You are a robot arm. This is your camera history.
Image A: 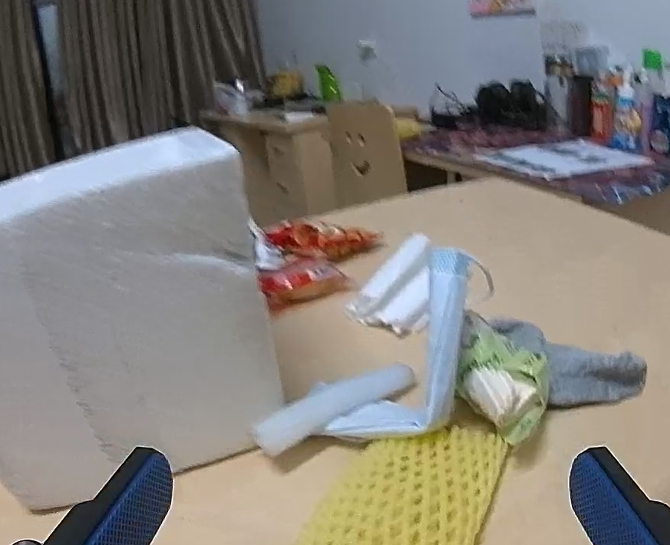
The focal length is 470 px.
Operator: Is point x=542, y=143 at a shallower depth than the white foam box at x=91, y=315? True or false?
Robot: False
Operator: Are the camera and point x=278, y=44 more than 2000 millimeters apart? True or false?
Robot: True
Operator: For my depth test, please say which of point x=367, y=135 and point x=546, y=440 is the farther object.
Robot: Point x=367, y=135
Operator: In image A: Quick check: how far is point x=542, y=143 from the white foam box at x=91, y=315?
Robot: About 997 millimeters
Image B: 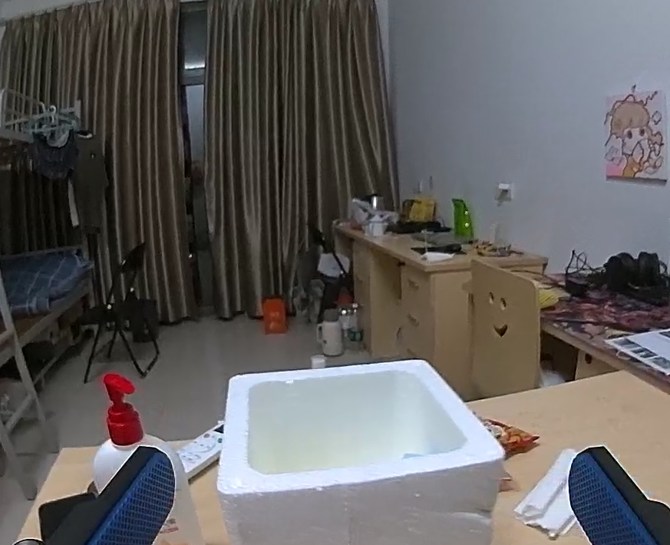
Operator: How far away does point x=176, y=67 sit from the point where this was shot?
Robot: About 3339 millimeters
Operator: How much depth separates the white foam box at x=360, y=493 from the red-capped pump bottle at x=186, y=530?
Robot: About 87 millimeters
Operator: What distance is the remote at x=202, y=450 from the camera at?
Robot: About 528 millimeters
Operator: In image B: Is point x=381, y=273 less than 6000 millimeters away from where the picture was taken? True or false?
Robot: True
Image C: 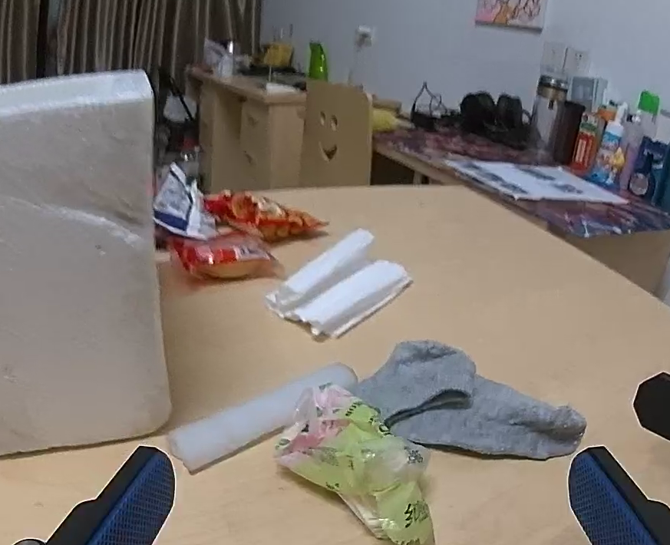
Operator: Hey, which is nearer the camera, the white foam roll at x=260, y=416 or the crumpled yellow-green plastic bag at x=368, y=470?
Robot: The crumpled yellow-green plastic bag
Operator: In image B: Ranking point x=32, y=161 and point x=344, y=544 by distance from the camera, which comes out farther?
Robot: Point x=32, y=161
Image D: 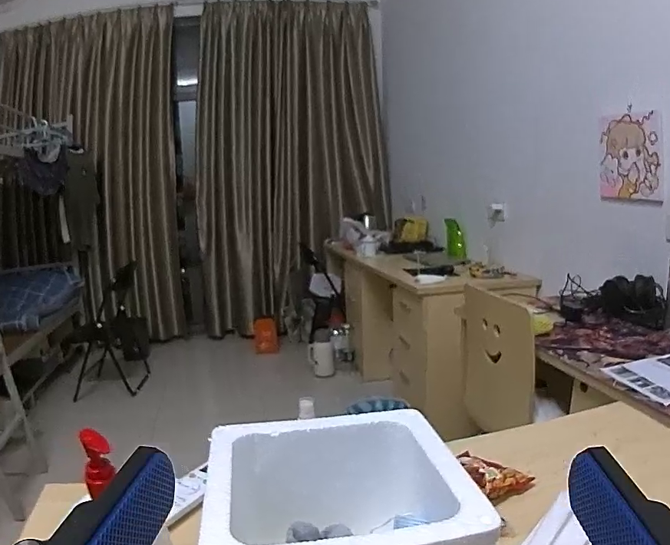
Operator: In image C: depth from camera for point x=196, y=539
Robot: About 167 millimeters
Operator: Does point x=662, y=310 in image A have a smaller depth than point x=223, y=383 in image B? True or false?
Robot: True
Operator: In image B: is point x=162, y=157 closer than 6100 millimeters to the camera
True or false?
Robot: True
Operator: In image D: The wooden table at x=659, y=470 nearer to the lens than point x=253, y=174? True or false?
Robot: True
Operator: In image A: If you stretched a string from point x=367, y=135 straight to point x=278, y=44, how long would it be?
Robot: About 2414 millimeters
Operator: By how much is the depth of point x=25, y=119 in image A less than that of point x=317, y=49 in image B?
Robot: 716 millimeters
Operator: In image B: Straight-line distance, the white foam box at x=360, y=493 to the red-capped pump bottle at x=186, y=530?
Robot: About 186 millimeters
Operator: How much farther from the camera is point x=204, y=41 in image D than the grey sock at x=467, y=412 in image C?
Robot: 3076 millimeters
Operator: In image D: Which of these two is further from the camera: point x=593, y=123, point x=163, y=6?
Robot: Point x=163, y=6
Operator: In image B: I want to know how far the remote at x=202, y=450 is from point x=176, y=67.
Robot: About 3533 millimeters
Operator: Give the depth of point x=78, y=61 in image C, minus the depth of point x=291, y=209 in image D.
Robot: -854 millimeters
